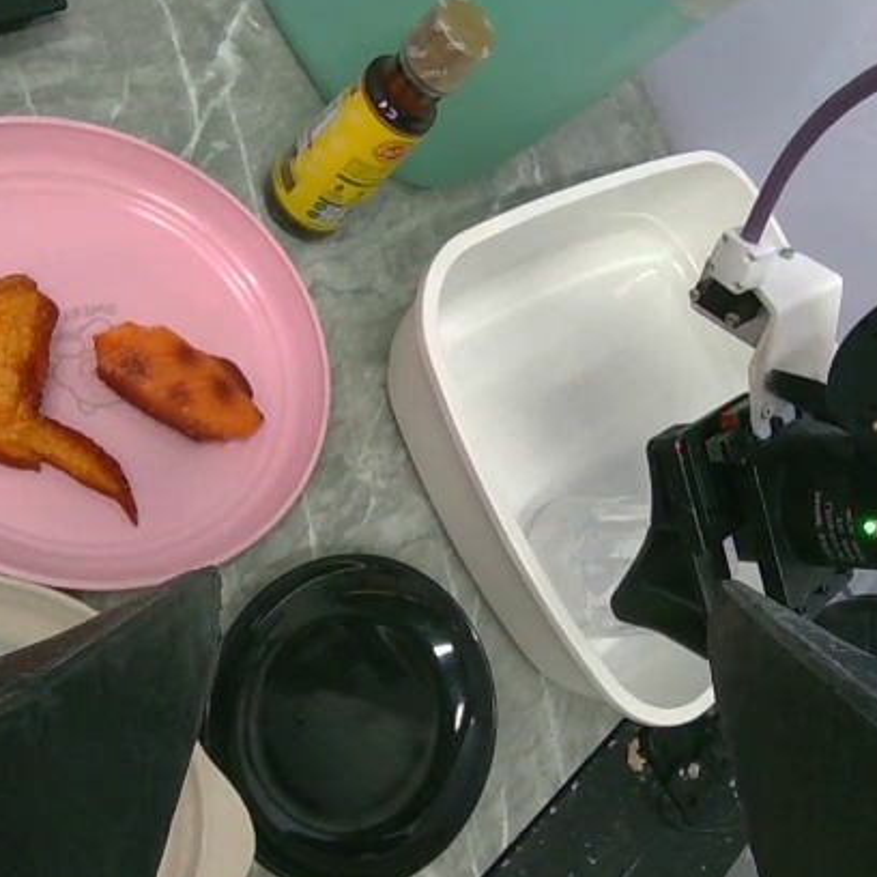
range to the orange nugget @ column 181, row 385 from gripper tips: 0.254 m
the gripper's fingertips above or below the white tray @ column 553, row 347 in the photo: below
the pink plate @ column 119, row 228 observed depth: 0.373 m
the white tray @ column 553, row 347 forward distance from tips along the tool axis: 0.336 m
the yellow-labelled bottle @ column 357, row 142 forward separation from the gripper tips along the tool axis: 0.276 m
